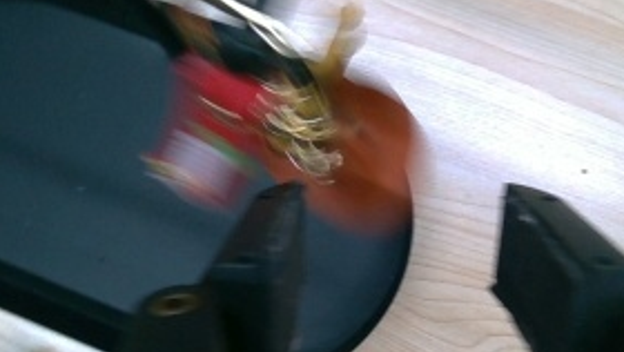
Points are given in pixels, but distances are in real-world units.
I'm wondering how far the spot at pixel column 92, row 16 is from the spot at pixel column 70, row 119.
0.055 m
I'd like the distance from the camera to the spot at pixel column 70, row 119.
0.262 m
The spot at pixel column 486, row 295 and the spot at pixel column 457, row 34: distance?
0.135 m
